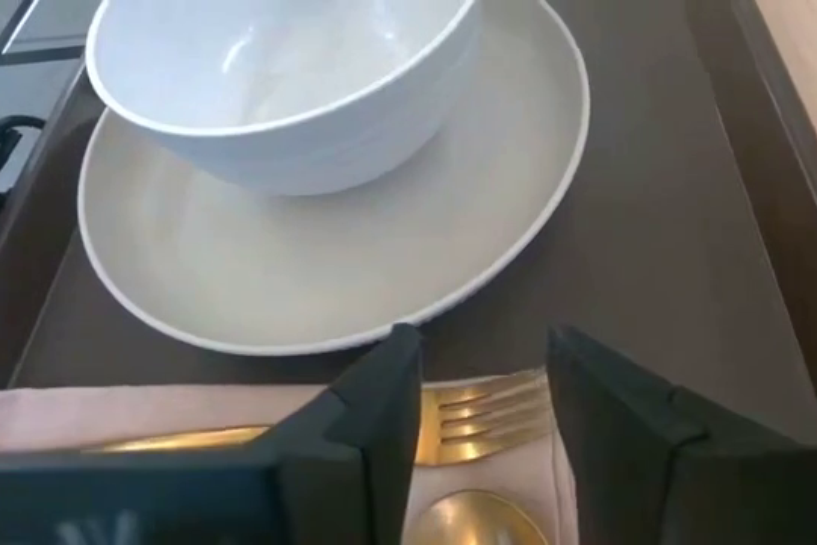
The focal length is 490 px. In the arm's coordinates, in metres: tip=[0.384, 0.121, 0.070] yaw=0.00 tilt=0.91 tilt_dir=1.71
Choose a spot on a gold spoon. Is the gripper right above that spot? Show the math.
Gold spoon: at (466, 521)
Going straight down, the gripper lands at: (505, 423)
Error right in the image ≈ -0.013 m
Error up in the image ≈ -0.028 m
Image right, in the arm's axes = (cos(yaw), sin(yaw)) = (cos(0.00), sin(0.00)) = (1.000, 0.000)
Image up, in the arm's axes = (-sin(yaw), cos(yaw)) = (0.000, 1.000)
Move = error right × image right + error up × image up = -0.013 × (1.000, 0.000) + (-0.028) × (0.000, 1.000) = (-0.013, -0.028) m
Goal = tip + move = (0.384, 0.121) + (-0.013, -0.028) = (0.371, 0.093) m
Distance to move = √((-0.013)² + (-0.028)²) = 0.031 m
Lined up (within 0.02 m)? 0.031 ≥ 0.02, so no
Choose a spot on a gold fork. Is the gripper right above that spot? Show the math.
Gold fork: at (481, 417)
Going straight down, the gripper lands at: (505, 423)
Error right in the image ≈ -0.008 m
Error up in the image ≈ 0.003 m
Image right, in the arm's axes = (cos(yaw), sin(yaw)) = (cos(0.00), sin(0.00)) = (1.000, 0.000)
Image up, in the arm's axes = (-sin(yaw), cos(yaw)) = (0.000, 1.000)
Move = error right × image right + error up × image up = -0.008 × (1.000, 0.000) + 0.003 × (0.000, 1.000) = (-0.008, 0.003) m
Goal = tip + move = (0.384, 0.121) + (-0.008, 0.003) = (0.376, 0.124) m
Distance to move = √((-0.008)² + 0.003²) = 0.009 m
Lined up (within 0.02 m)? 0.009 < 0.02, so yes
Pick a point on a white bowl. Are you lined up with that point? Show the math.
White bowl: at (285, 76)
Going straight down, the gripper lands at: (505, 423)
Error right in the image ≈ -0.092 m
Error up in the image ≈ 0.157 m
Image right, in the arm's axes = (cos(yaw), sin(yaw)) = (cos(0.00), sin(0.00)) = (1.000, 0.000)
Image up, in the arm's axes = (-sin(yaw), cos(yaw)) = (0.000, 1.000)
Move = error right × image right + error up × image up = -0.092 × (1.000, 0.000) + 0.157 × (0.000, 1.000) = (-0.092, 0.157) m
Goal = tip + move = (0.384, 0.121) + (-0.092, 0.157) = (0.292, 0.278) m
Distance to move = √((-0.092)² + 0.157²) = 0.182 m
Lined up (within 0.02 m)? 0.182 ≥ 0.02, so no
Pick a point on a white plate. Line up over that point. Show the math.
White plate: at (339, 244)
Going straight down, the gripper lands at: (505, 423)
Error right in the image ≈ -0.066 m
Error up in the image ≈ 0.078 m
Image right, in the arm's axes = (cos(yaw), sin(yaw)) = (cos(0.00), sin(0.00)) = (1.000, 0.000)
Image up, in the arm's axes = (-sin(yaw), cos(yaw)) = (0.000, 1.000)
Move = error right × image right + error up × image up = -0.066 × (1.000, 0.000) + 0.078 × (0.000, 1.000) = (-0.066, 0.078) m
Goal = tip + move = (0.384, 0.121) + (-0.066, 0.078) = (0.318, 0.199) m
Distance to move = √((-0.066)² + 0.078²) = 0.102 m
Lined up before the move (within 0.02 m)? 0.102 ≥ 0.02, so no
